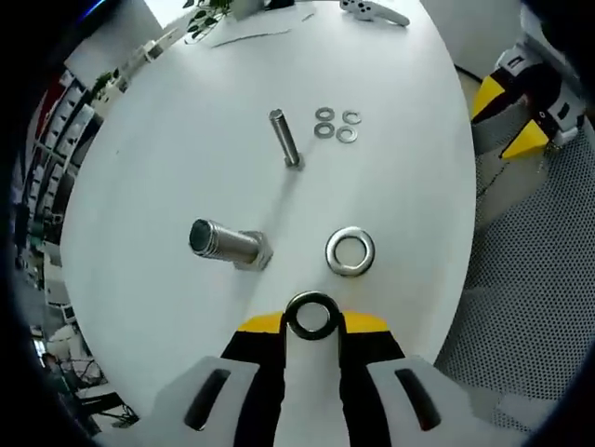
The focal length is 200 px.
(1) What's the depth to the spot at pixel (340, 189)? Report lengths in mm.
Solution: 151 mm.
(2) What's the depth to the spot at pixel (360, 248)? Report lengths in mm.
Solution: 140 mm.
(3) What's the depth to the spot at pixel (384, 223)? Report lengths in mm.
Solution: 141 mm.
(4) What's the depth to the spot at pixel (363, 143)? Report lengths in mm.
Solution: 158 mm.
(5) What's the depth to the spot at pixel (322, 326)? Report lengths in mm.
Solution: 126 mm.
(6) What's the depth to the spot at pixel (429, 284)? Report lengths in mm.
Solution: 125 mm.
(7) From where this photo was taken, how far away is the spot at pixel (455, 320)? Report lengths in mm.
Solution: 117 mm, roughly.
